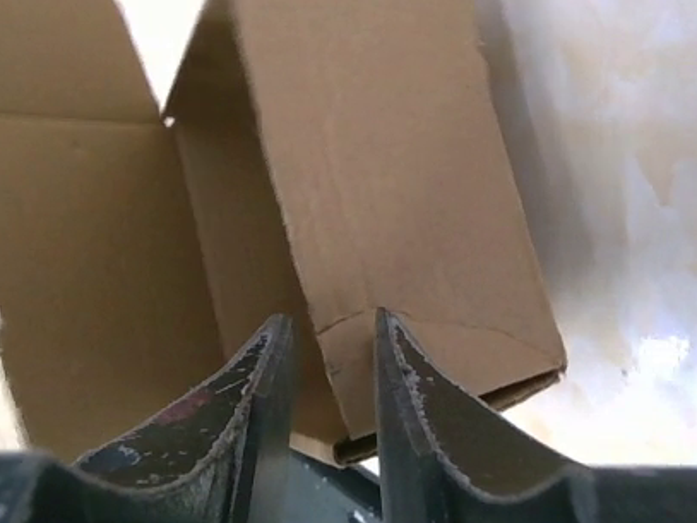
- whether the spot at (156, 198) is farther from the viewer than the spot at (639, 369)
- Yes.
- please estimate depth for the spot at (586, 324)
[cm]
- 18.3 centimeters.
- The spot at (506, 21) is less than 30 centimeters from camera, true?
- Yes.
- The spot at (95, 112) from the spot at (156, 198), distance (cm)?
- 3.3 centimeters.
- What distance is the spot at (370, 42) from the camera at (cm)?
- 16.0 centimeters.
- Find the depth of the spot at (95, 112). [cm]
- 19.9 centimeters.
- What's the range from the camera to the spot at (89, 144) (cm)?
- 19.6 centimeters.
